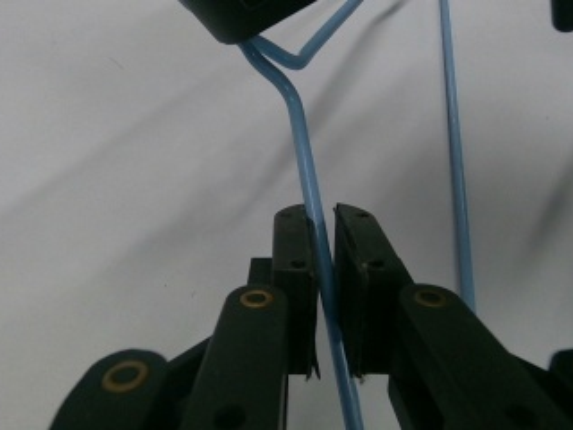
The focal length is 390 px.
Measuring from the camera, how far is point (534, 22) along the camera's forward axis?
0.792 ft

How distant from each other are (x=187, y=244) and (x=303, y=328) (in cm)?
7.0

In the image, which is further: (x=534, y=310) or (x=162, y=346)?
(x=534, y=310)

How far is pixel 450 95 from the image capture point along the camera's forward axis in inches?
7.73

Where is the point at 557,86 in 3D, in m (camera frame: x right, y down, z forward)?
(0.153, -0.072, 0.220)

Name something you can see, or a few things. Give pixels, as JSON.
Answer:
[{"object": "hanger", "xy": [301, 135]}]

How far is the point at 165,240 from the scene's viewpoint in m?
0.133

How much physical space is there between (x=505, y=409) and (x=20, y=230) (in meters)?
0.138

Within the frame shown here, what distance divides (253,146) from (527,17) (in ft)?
0.680

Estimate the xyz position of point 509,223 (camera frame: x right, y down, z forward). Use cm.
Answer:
(9.8, 0.4, 17.1)

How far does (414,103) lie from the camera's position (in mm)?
189

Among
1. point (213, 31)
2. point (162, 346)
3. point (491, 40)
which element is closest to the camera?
point (213, 31)

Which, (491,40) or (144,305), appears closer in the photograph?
(144,305)

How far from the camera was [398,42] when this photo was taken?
0.672 ft

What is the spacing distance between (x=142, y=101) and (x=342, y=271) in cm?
11.3

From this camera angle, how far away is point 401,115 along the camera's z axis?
18.3 cm

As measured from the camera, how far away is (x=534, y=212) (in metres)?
0.177

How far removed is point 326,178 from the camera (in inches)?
6.28
